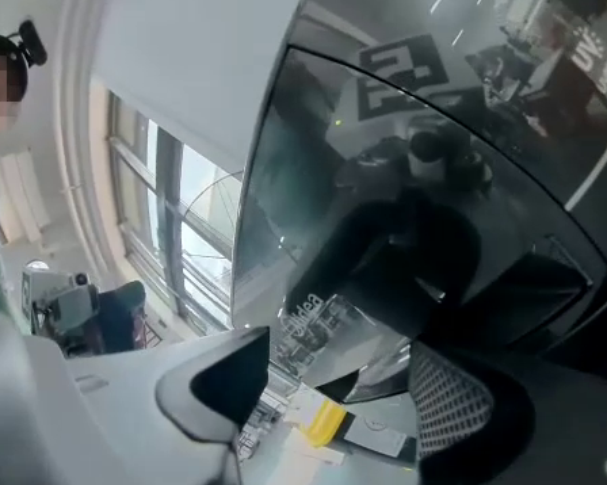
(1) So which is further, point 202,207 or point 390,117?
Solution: It's point 202,207.
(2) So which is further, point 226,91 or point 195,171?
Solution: It's point 195,171.
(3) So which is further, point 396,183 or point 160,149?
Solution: It's point 160,149.
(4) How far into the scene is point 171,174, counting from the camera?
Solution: It's 176 cm away.
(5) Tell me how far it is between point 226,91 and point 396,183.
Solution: Straight line: 117 cm.
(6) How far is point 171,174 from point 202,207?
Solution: About 46 cm.
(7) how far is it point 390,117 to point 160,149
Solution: Approximately 221 cm.
